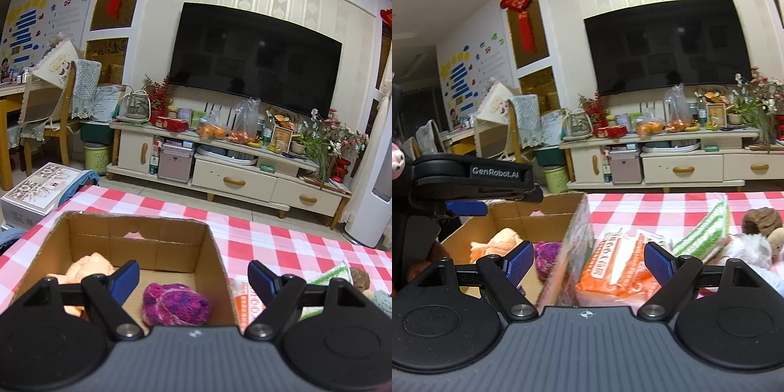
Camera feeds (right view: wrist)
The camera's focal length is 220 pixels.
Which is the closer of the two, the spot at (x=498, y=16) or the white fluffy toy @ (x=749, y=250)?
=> white fluffy toy @ (x=749, y=250)
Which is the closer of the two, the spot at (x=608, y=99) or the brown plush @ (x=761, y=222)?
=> brown plush @ (x=761, y=222)
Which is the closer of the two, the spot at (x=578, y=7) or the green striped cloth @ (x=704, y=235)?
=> green striped cloth @ (x=704, y=235)
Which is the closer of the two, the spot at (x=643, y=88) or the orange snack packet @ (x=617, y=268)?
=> orange snack packet @ (x=617, y=268)
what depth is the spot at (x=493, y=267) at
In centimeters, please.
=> 8.4
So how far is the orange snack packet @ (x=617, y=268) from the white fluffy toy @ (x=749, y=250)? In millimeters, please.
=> 170
